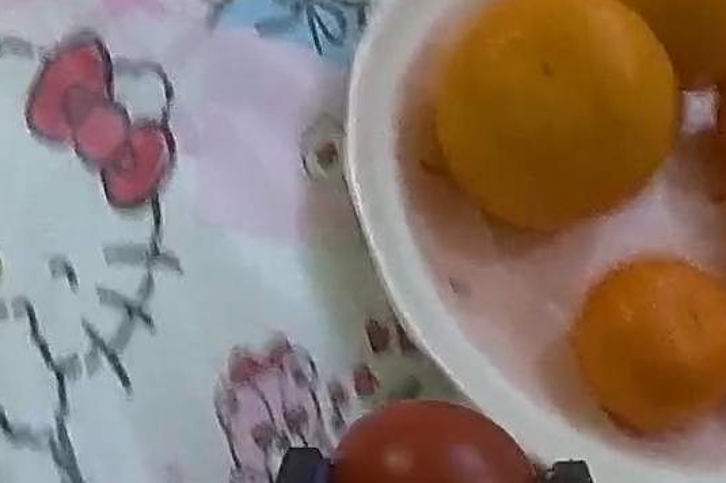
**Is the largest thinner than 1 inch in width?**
No

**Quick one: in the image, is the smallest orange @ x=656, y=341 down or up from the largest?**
down

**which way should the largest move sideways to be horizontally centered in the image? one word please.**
left

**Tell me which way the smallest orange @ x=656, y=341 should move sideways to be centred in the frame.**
left

